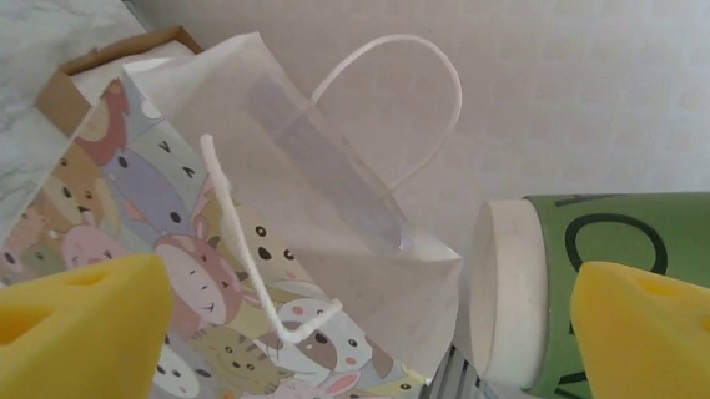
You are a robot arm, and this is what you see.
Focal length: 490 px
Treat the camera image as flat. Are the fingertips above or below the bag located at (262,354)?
Above.

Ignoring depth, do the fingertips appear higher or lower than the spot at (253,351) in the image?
Higher.

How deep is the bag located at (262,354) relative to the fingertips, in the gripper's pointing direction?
Around 91 mm.

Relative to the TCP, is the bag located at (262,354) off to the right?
No.

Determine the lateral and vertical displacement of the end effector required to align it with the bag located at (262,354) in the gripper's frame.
57 mm to the left; 150 mm down.

